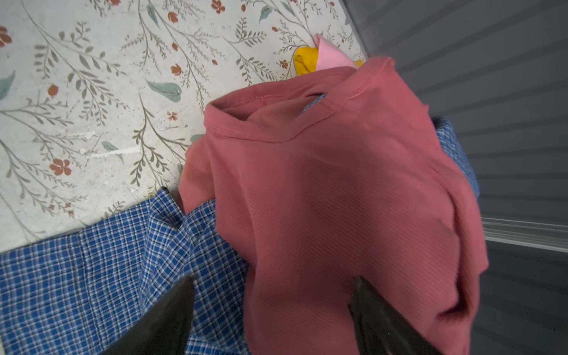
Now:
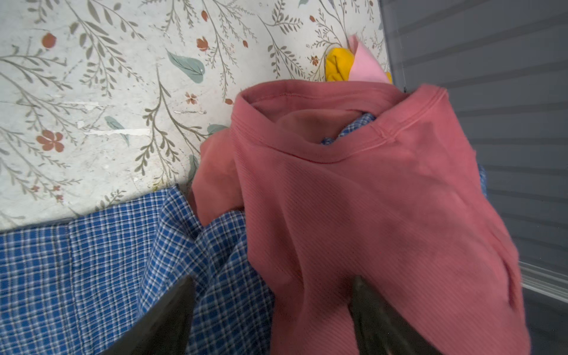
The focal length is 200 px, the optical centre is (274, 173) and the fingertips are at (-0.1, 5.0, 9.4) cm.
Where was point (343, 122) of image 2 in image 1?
[303, 106]
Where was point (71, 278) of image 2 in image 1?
[85, 279]
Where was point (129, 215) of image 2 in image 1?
[129, 221]
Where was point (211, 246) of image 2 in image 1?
[190, 228]
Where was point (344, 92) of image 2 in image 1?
[306, 83]
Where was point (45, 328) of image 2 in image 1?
[67, 325]
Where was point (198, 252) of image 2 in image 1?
[181, 237]
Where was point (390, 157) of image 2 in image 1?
[337, 124]
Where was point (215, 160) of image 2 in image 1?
[195, 162]
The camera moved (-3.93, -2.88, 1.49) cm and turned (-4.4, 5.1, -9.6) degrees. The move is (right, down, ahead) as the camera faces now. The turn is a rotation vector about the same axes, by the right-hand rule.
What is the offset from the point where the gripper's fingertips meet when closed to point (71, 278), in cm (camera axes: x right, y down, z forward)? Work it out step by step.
Match in image 1: (85, 279)
Lens distortion: small
With the camera's turn undone = (85, 279) rotated by (4.4, -5.1, 9.6) degrees = (40, 233)
Shift in y = 233 - 278 = -45 px
Pixels from centre = 233 - 173 = 60 px
Depth = (focal length * move down - pixels from centre * move ahead) / shift = (200 * (-2.88) - 60 * 1.49) / (-45) = (-576 - 89.4) / (-45) = -665.4 / (-45) = 14.8 cm
Right of the camera ~ -15.1 cm
Down from the camera ~ 7.3 cm
Offset = (right, down, depth) - fingertips = (-15.1, 7.3, 14.8) - (-0.1, 5.0, 9.4) = (-15.0, 2.3, 5.4) cm
Would closing now pinch that exact spot? no
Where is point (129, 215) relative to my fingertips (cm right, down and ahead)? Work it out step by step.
Match in image 1: (129, 221)
Lens distortion: small
With the camera's turn undone = (129, 221) rotated by (4.4, -5.1, 9.6) degrees = (97, 180)
Shift in y = 180 - 215 = -35 px
Pixels from centre = 180 - 173 = 7 px
Depth = (focal length * move down - pixels from centre * move ahead) / shift = (200 * (-2.88) - 7 * 1.49) / (-35) = (-576 - 10.43) / (-35) = -586.43 / (-35) = 16.8 cm
Right of the camera ~ -12.2 cm
Down from the camera ~ 3.3 cm
Offset = (right, down, depth) - fingertips = (-12.2, 3.3, 16.8) - (-0.1, 5.0, 9.4) = (-12.1, -1.7, 7.4) cm
Would closing now pinch that exact spot? no
